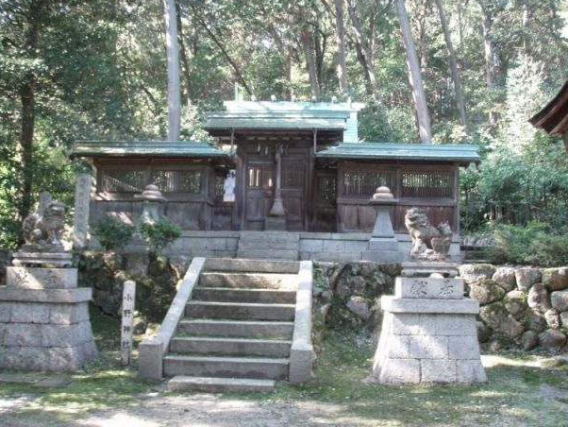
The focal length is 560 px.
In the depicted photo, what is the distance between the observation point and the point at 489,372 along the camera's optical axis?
850 cm

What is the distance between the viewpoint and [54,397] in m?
6.86

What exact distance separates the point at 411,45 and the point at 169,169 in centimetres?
1090

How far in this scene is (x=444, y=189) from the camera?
46.8 feet

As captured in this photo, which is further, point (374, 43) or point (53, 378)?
point (374, 43)

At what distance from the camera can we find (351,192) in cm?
1436

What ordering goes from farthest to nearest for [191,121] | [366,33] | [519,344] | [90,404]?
[366,33] → [191,121] → [519,344] → [90,404]

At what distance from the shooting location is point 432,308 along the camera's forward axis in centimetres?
776

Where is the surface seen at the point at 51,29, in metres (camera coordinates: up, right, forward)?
(4.30, -5.45, 13.18)

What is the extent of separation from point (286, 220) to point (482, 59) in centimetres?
2227

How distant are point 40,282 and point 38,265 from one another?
33cm

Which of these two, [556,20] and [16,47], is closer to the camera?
[16,47]

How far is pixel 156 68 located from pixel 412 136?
11.6m

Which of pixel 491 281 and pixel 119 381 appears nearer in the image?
pixel 119 381

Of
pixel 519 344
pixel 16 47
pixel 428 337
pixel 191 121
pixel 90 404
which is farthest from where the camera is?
pixel 191 121

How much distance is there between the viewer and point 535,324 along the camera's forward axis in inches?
406

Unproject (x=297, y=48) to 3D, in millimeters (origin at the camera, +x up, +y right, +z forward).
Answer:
(8383, 696, 28686)

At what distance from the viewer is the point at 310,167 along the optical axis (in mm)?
14904

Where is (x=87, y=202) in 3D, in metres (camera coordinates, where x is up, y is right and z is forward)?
(0.24, -4.42, 12.63)

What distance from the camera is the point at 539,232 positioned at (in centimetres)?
1219

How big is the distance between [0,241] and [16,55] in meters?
4.63

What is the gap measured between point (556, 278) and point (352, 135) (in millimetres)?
10429

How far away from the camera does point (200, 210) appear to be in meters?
14.2
